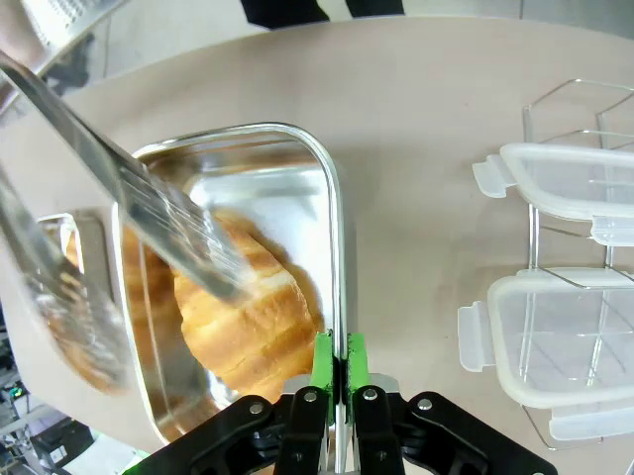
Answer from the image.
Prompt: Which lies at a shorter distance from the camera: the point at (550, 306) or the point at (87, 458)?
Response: The closer one is the point at (550, 306).

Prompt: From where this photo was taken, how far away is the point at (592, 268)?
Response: Roughly 27.6 centimeters.

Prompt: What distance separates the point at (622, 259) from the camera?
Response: 26.4 centimeters from the camera.

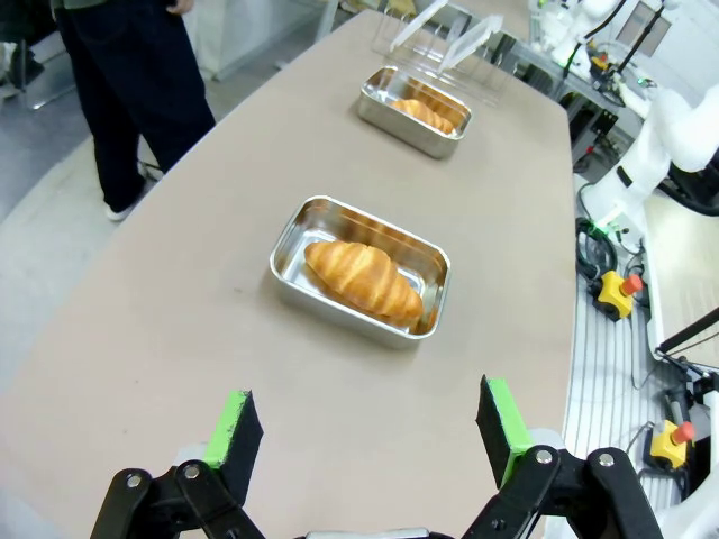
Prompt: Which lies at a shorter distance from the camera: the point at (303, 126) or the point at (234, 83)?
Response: The closer one is the point at (303, 126).

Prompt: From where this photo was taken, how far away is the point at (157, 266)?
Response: Roughly 41.7 centimeters.

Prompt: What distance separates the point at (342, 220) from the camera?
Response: 47.6 centimeters from the camera.

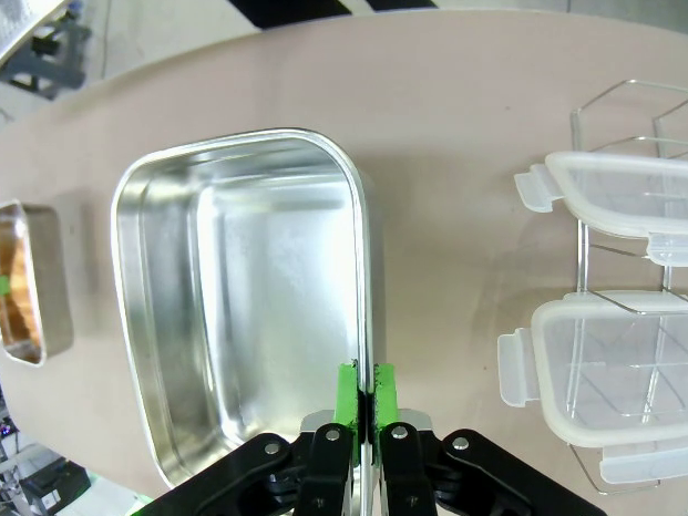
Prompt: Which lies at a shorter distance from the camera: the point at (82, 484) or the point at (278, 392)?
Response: The closer one is the point at (278, 392).

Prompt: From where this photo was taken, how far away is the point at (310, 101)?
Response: Roughly 34.3 centimeters.

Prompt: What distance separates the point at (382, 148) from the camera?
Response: 33.1 centimeters from the camera.

